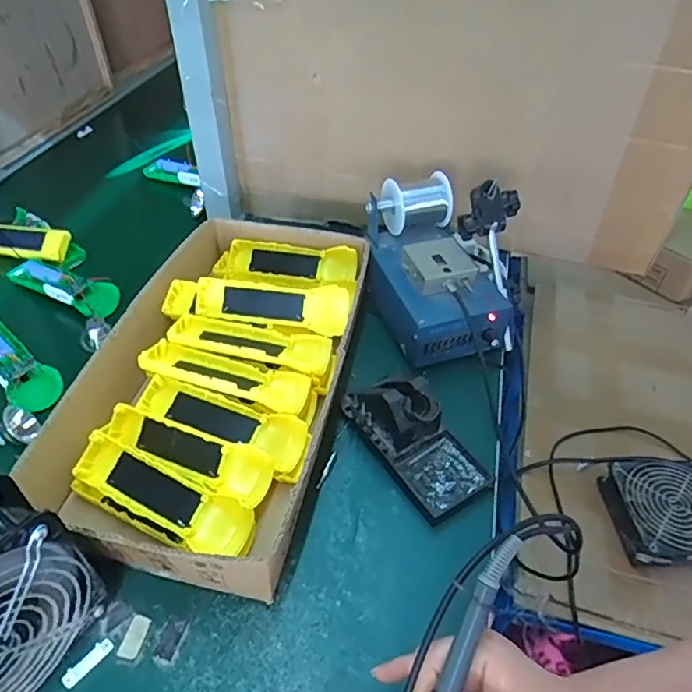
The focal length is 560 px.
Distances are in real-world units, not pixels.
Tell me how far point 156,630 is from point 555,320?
0.744 metres

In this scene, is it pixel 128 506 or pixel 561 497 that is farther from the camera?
pixel 561 497

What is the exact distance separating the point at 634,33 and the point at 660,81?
0.356ft

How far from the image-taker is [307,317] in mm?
602

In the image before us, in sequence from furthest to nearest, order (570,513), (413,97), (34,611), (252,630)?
(413,97)
(570,513)
(252,630)
(34,611)

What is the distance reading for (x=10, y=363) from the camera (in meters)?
0.607

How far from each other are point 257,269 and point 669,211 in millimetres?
533

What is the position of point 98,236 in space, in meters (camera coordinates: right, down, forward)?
(-0.538, -0.238, 1.212)

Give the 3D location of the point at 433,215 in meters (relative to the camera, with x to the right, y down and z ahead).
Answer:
(0.108, -0.161, 0.687)

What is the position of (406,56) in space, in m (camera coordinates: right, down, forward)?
(0.081, -0.388, 0.747)

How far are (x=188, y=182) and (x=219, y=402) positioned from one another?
0.541 meters

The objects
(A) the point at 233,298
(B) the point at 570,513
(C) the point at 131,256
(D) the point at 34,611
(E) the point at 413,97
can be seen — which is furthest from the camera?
(C) the point at 131,256

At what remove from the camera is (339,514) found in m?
0.505

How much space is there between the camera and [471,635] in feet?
1.031

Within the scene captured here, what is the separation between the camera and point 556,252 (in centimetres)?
79.8

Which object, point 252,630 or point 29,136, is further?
point 29,136

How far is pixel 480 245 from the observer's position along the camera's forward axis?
739 mm

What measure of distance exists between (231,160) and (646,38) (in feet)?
1.729

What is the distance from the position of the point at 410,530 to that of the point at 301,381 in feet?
0.556

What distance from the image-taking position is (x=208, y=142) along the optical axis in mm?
758

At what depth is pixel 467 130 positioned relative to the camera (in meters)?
0.735

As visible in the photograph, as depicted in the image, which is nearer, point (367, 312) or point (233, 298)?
point (233, 298)

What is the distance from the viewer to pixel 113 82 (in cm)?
125.8
